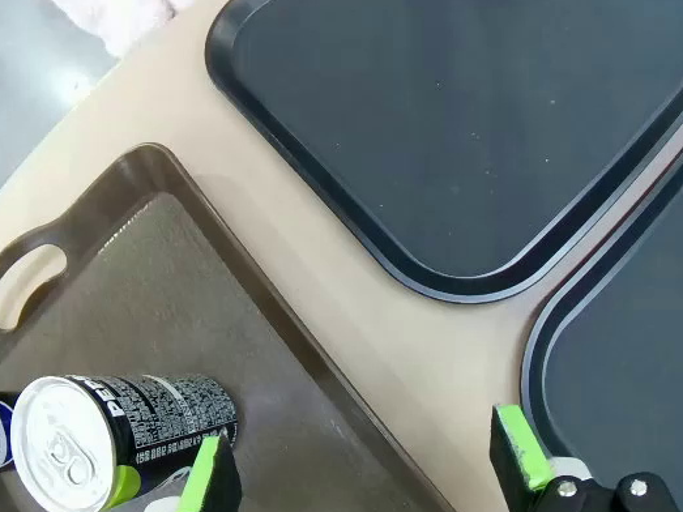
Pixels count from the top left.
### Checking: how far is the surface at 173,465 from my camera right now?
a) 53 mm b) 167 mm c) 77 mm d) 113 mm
b

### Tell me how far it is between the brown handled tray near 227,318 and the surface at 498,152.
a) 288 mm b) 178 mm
b

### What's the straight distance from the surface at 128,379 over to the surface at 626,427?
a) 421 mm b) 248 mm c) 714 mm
b

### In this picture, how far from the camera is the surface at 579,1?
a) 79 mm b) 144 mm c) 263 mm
c

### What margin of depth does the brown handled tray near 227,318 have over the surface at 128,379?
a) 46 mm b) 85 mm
b

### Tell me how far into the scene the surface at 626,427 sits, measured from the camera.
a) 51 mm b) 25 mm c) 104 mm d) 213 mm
d

